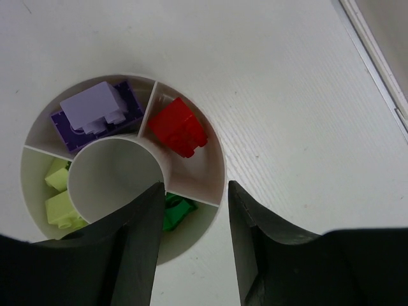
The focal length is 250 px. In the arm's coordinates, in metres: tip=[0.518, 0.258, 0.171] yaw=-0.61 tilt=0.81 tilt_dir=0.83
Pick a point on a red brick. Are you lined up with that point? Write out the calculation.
Red brick: pixel (179, 127)
Where the gripper would land if it went straight down: (185, 163)
Offset right in the image ≈ -0.008 m
Offset up in the image ≈ 0.036 m
Image right, in the arm's axes = (cos(yaw), sin(yaw)) = (cos(-0.61), sin(-0.61)) = (0.820, -0.573)
Image up, in the arm's axes = (-sin(yaw), cos(yaw)) = (0.573, 0.820)
Move = offset right × image right + offset up × image up = -0.008 × (0.820, -0.573) + 0.036 × (0.573, 0.820) = (0.014, 0.034) m
New position = tip + move = (0.518, 0.258) + (0.014, 0.034) = (0.532, 0.292) m
Distance to move = √(0.014² + 0.034²) = 0.037 m
Lined up (within 0.02 m)? 0.037 ≥ 0.02, so no
